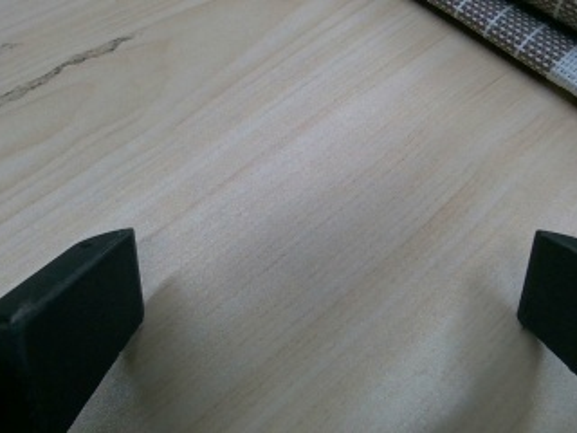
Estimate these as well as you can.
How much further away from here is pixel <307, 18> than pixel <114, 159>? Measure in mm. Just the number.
27
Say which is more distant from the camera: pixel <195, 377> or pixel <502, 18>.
pixel <502, 18>
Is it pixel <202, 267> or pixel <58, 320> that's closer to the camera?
pixel <58, 320>
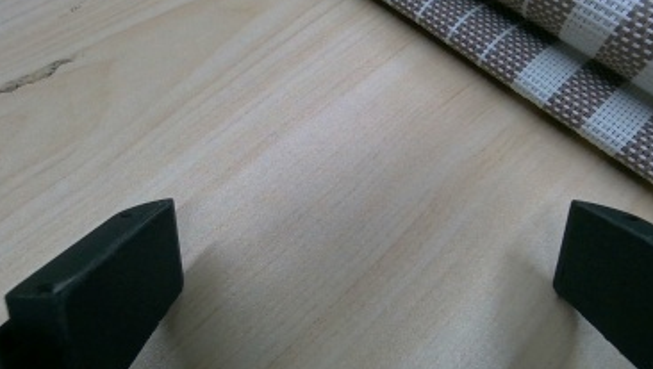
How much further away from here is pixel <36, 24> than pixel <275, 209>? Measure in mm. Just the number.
33
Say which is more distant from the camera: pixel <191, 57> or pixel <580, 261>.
pixel <191, 57>
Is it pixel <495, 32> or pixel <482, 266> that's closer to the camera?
pixel <482, 266>
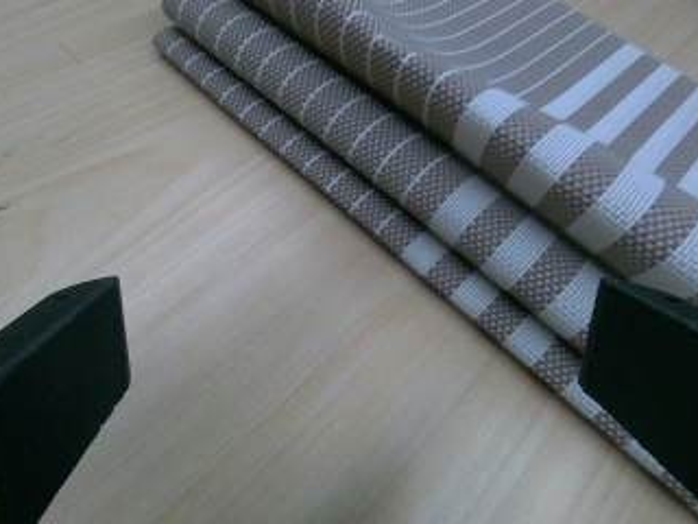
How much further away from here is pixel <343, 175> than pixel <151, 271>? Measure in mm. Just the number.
24
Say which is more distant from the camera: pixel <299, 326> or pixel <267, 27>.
pixel <267, 27>
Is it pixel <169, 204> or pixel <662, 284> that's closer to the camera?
pixel <662, 284>
